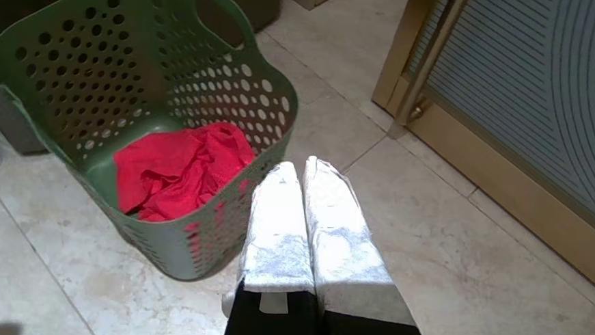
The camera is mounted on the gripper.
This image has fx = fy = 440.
the surface at 327,84 to the surface at 42,240 depth separation = 26.3 cm
Euclidean distance the red garment at 174,171 to the basket at 98,68 = 20.4 cm
further back: the basket at 98,68 or the surface at 20,20 = the basket at 98,68
depth reading for the surface at 85,271 = 69.4 cm
camera range to the red garment at 174,171 = 71.9 cm
deeper of the surface at 456,140 and the surface at 211,40 = the surface at 456,140
the surface at 499,55 depth (from camera) = 68.5 cm
